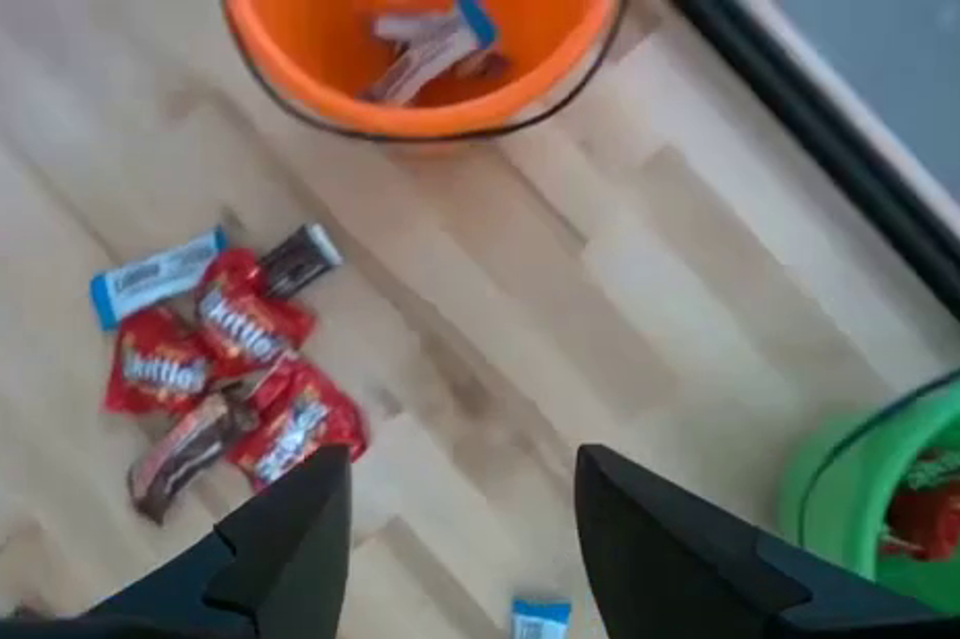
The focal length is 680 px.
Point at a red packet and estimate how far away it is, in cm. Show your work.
Location: (311, 416)
Edges: (251, 476), (338, 389)
Size in pixels = sqrt((338 - 251)**2 + (476 - 389)**2) = 123 px
True size ~ 7.3 cm
Depth = focal length * true size / size in pixels = 680 * 7.3 / 123 = 40.4 cm
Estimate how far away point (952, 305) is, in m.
0.38
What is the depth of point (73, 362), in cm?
41.3
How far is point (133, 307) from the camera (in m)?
0.39
